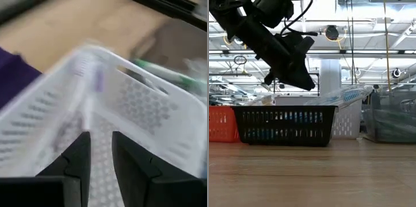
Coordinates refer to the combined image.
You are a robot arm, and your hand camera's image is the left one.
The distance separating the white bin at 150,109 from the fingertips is 5 inches.
